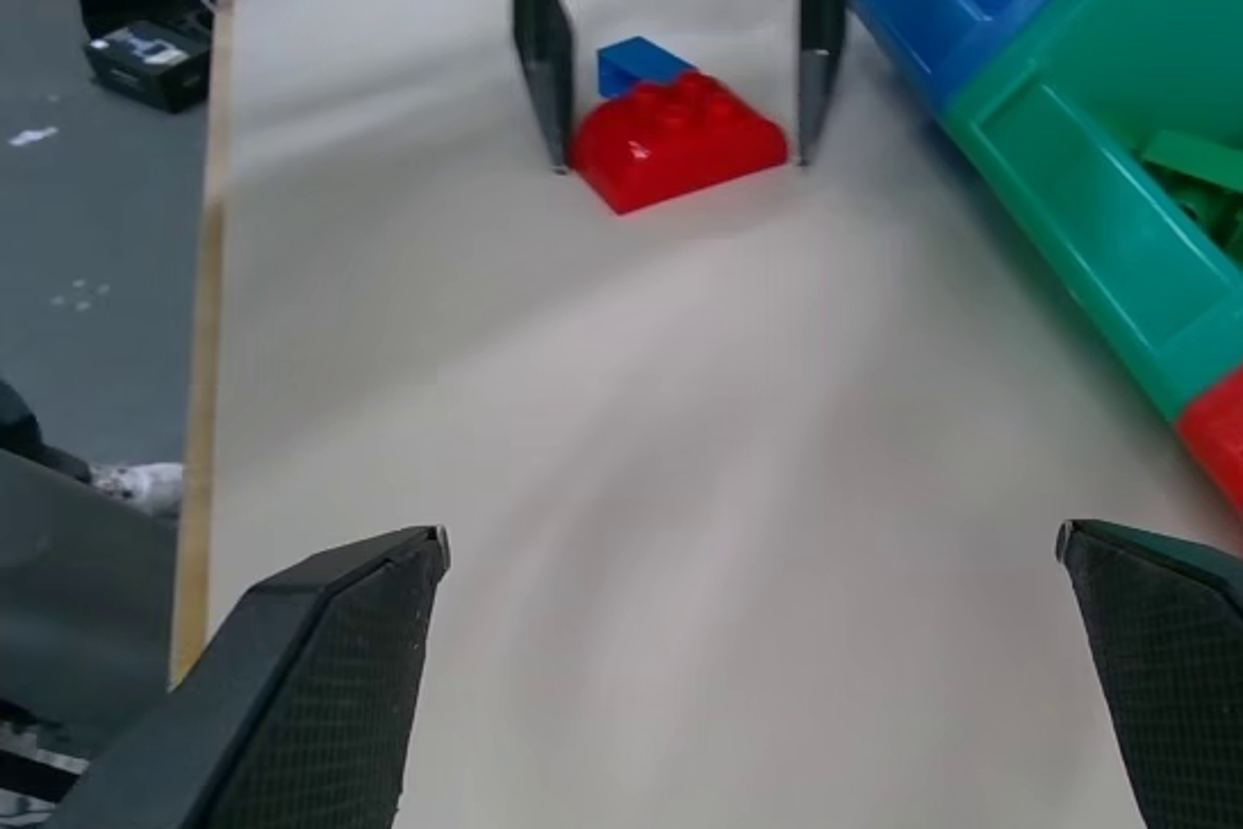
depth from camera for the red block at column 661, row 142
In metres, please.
About 0.264 m
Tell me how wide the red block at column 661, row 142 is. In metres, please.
About 0.034 m
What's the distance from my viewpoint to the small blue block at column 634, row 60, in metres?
About 0.298 m
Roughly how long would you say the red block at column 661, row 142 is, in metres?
About 0.057 m
